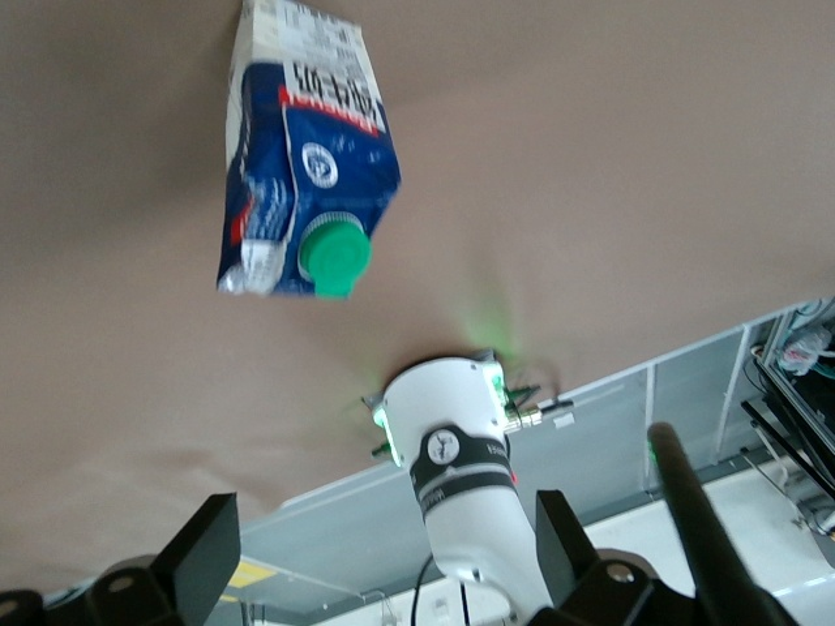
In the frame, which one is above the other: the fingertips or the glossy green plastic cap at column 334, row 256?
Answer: In the frame, the glossy green plastic cap at column 334, row 256 is above the fingertips.
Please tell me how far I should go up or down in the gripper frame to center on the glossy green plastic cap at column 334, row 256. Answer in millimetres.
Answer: Go 78 mm up.
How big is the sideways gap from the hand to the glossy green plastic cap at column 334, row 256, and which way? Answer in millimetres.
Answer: 26 mm left, more or less.
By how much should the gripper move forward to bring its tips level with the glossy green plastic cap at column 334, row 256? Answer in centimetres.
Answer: That'd be 6.6 cm.
